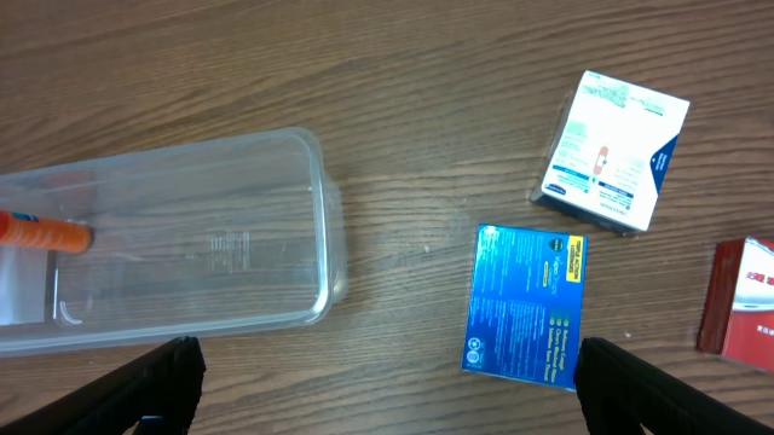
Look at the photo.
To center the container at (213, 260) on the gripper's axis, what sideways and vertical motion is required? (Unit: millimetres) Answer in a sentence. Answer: The in-plane displacement from the gripper axis to the container at (213, 260) amounts to 161 millimetres to the left and 119 millimetres down.
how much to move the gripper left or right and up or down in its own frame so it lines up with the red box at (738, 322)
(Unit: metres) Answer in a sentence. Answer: To center the red box at (738, 322) on the tool axis, the gripper moves 0.245 metres to the right and 0.108 metres down.
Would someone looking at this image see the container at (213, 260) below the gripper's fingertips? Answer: No.
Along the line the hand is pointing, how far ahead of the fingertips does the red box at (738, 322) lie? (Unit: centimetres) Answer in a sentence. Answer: The red box at (738, 322) lies ahead of the gripper tips, along the gripper axis, by 14.5 centimetres.
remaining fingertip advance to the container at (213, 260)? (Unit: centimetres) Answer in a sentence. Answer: Projected onto the approach axis, the distance from the fingertips to the container at (213, 260) comes to 24.4 centimetres.
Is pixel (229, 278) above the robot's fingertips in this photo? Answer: Yes.
